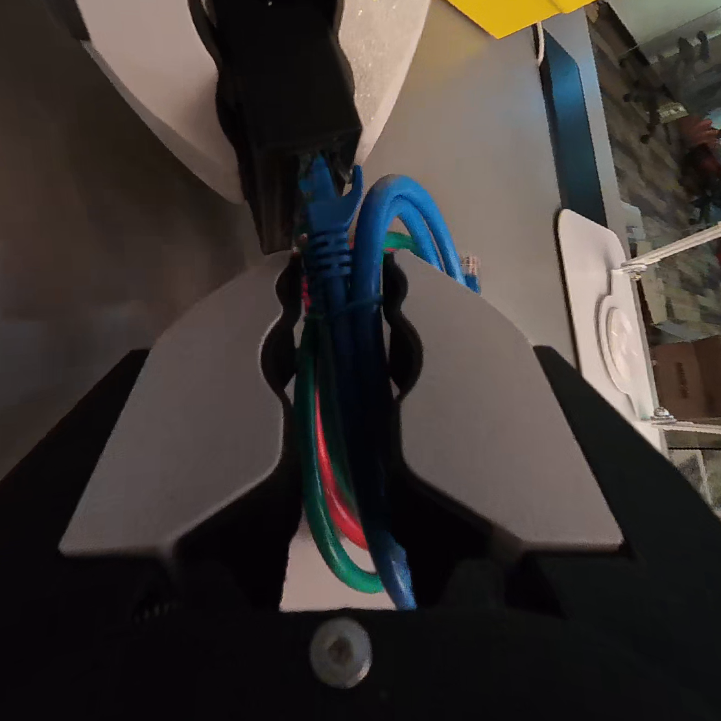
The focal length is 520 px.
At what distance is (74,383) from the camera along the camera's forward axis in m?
0.144

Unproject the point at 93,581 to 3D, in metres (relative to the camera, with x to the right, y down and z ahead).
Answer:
(-0.031, 0.024, 0.064)

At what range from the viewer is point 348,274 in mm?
114

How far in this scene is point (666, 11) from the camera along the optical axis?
154.21 inches

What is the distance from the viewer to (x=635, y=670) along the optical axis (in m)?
0.055

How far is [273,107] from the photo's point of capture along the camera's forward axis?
4.07 inches

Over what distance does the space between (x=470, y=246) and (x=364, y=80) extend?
20.4cm

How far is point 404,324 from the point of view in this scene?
0.333 feet

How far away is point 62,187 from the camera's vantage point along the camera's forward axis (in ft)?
0.471

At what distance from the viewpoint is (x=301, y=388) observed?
134 millimetres

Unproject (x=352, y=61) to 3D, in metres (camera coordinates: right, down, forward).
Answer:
(-0.002, -0.071, 0.114)

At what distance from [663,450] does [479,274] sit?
0.326 m

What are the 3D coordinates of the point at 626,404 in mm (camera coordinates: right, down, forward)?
(227, 32, 463)

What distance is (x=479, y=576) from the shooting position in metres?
0.064
